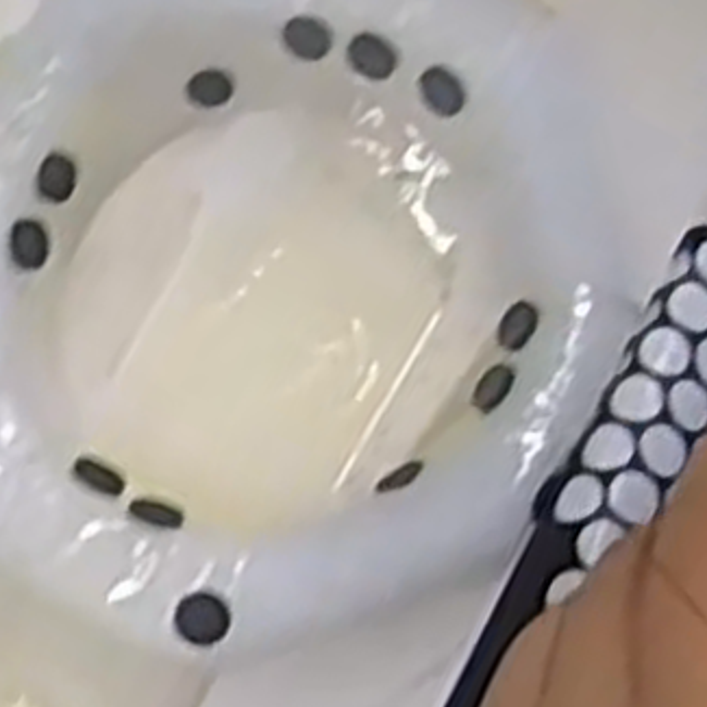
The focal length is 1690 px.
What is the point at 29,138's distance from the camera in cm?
33.7

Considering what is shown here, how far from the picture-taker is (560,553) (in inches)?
11.84

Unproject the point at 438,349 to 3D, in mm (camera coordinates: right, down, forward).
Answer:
(18, -1, 360)

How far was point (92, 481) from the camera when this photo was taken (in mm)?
325

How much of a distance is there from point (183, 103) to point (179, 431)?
0.226 feet

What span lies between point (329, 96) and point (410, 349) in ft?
0.195

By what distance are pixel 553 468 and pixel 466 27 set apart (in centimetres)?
9.5

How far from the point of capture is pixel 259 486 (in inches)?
13.81

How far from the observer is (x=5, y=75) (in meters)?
0.342

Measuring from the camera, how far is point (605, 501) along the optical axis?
30.2cm

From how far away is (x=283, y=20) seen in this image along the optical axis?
347 millimetres

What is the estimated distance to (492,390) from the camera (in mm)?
326

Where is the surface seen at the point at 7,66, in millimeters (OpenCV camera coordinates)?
(-68, -57, 344)

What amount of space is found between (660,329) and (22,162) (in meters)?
0.128

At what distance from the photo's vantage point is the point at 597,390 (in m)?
0.317

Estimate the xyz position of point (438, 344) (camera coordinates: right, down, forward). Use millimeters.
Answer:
(18, -2, 360)

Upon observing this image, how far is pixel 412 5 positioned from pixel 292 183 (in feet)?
0.168
